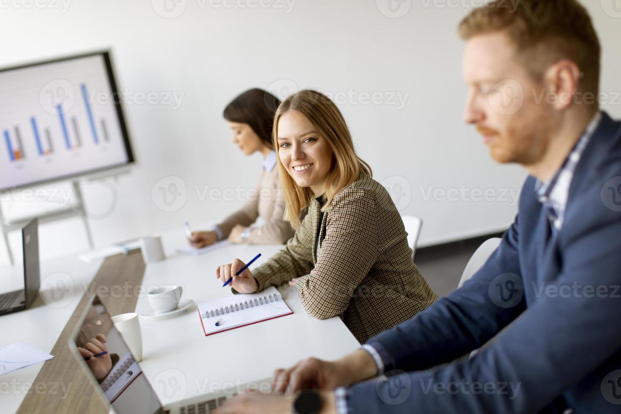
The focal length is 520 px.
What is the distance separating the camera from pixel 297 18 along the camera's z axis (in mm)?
3895

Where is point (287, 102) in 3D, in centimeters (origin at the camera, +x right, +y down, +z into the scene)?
(-8, -36, 181)

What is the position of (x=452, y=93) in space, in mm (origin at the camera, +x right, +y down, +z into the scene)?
(1122, -894, 4145)

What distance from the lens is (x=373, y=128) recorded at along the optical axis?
13.4 feet

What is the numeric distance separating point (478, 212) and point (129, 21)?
3077 mm

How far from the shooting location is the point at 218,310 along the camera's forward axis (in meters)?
1.53

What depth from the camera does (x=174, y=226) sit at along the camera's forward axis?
156 inches

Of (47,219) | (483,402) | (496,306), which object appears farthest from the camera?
(47,219)

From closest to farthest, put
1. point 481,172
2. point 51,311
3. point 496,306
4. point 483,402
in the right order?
point 483,402
point 496,306
point 51,311
point 481,172

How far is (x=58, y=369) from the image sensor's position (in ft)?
4.43

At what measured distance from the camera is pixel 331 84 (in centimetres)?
401

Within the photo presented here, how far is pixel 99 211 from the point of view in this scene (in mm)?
3832

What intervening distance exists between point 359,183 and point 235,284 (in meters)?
0.51

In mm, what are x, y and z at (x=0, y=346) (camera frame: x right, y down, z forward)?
(-942, 423, 1590)

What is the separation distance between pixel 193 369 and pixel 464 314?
0.62 m

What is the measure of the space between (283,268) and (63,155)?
2389 millimetres

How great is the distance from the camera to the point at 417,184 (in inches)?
166

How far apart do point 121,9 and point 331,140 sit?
2.66m

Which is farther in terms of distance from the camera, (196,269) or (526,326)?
(196,269)

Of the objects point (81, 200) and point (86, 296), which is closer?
point (86, 296)

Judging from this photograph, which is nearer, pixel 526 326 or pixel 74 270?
pixel 526 326

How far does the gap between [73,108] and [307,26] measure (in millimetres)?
1753

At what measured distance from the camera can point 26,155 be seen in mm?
3473
